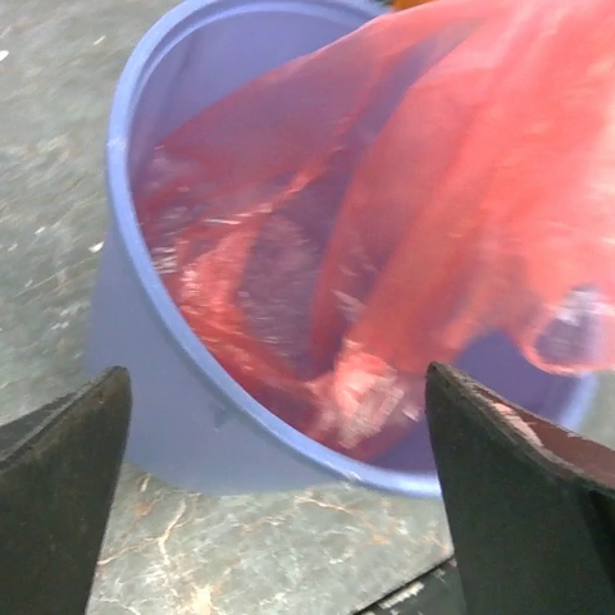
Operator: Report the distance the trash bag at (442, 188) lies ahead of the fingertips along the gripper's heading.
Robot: It's 6.3 cm.
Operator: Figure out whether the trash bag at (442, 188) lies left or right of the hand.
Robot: Right.
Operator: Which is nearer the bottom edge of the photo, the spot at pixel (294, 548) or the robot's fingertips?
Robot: The spot at pixel (294, 548) is closer to the bottom edge than the robot's fingertips.
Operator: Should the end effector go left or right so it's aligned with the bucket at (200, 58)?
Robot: Easy: left.
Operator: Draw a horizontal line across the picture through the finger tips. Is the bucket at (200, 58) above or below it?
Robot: In the picture, the bucket at (200, 58) is above the finger tips.
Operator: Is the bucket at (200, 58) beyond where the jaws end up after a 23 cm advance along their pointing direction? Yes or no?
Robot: no
